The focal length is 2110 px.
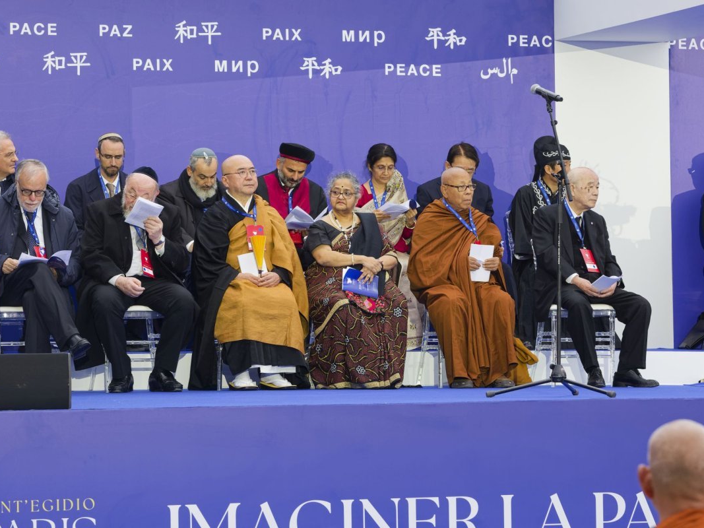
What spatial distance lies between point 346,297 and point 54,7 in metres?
3.56

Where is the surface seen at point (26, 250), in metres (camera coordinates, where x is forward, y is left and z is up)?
(11.34, 1.75, 0.07)

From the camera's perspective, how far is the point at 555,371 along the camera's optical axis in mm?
9279

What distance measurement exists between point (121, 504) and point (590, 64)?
27.4 ft

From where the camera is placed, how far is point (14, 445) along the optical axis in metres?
7.38

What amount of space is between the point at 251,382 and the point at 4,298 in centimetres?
135

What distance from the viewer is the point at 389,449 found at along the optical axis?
312 inches

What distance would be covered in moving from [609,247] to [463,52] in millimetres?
2612

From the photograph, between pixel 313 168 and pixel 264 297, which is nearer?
pixel 264 297

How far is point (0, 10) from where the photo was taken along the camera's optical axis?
44.3 feet

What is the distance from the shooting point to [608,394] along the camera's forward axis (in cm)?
883

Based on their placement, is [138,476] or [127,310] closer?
[138,476]

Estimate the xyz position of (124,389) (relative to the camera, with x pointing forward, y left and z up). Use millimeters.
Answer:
(10565, 1140, -626)

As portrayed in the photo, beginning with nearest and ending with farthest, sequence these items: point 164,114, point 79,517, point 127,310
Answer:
point 79,517 → point 127,310 → point 164,114

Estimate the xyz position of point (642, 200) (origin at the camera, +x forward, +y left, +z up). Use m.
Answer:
(15.07, -2.08, 0.45)

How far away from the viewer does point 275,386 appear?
11095 mm

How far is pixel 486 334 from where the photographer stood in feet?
38.3

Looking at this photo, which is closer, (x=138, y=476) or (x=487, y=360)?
(x=138, y=476)

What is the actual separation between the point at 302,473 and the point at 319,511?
0.17 metres

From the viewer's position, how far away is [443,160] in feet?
48.3

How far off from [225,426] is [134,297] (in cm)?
337

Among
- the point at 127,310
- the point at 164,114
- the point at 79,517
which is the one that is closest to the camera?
the point at 79,517

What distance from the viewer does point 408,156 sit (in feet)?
48.1
